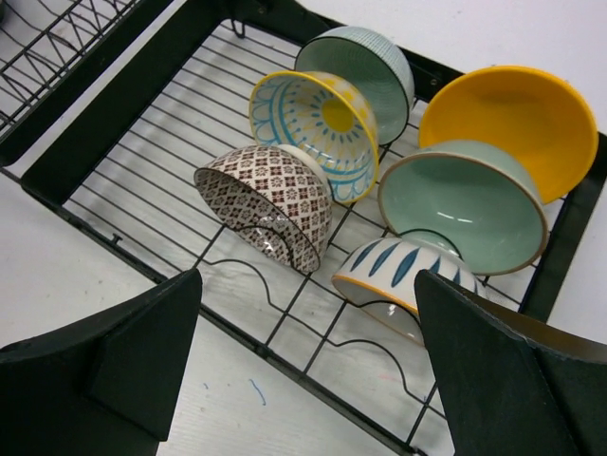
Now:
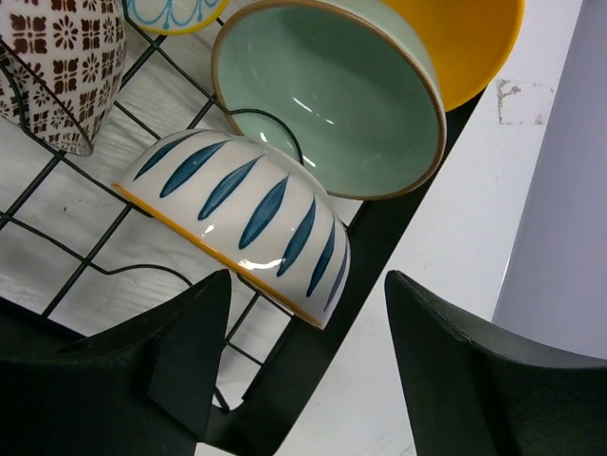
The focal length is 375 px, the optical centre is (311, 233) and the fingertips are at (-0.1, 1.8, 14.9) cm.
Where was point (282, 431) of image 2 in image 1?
out of view
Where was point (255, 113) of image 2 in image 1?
[416, 231]
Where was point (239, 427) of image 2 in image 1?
out of view
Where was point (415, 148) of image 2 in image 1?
[527, 230]
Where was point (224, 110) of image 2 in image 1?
[395, 234]
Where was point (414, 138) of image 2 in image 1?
[525, 222]
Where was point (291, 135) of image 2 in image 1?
[446, 239]
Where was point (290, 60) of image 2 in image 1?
[428, 190]
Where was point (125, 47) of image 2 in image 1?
[330, 209]
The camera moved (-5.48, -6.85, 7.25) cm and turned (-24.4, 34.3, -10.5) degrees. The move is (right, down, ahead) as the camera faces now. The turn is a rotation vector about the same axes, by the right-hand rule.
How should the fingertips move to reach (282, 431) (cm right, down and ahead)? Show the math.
Same point in image 1: out of view, so can't triangulate
Depth ~ 19.4 cm
Right of the camera = (x - centre x) * depth / focal length = (282 - 311) * 19.4 / 375 = -1.5 cm
Down from the camera = (y - centre y) * depth / focal length = (431 - 233) * 19.4 / 375 = 10.2 cm
Offset = (right, down, depth) - fingertips = (-1.5, 10.2, 19.4) - (-0.1, 1.8, 14.9) = (-1.4, 8.4, 4.5) cm
If I closed now, would that point be between the fingertips? no
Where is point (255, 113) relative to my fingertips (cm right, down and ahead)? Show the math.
Same point in image 1: (416, 231)
Lens distortion: small
Corrected for the turn = (416, 231) rotated by (24.4, -34.3, 10.5) degrees = (196, 54)
Parallax in x = 196 - 255 = -59 px
Pixels from centre = 196 - 311 = -115 px
Depth = (focal length * move right - pixels from centre * move ahead) / parallax = (375 * (-5.48) - (-115) * 7.25) / (-59) = (-2055 - (-833.75)) / (-59) = -1221.25 / (-59) = 20.7 cm
Right of the camera = (x - centre x) * depth / focal length = (255 - 311) * 20.7 / 375 = -3.1 cm
Down from the camera = (y - centre y) * depth / focal length = (113 - 233) * 20.7 / 375 = -6.6 cm
Offset = (right, down, depth) - fingertips = (-3.1, -6.6, 20.7) - (-0.1, 1.8, 14.9) = (-3.0, -8.4, 5.8) cm
If I closed now, would that point be between the fingertips? no
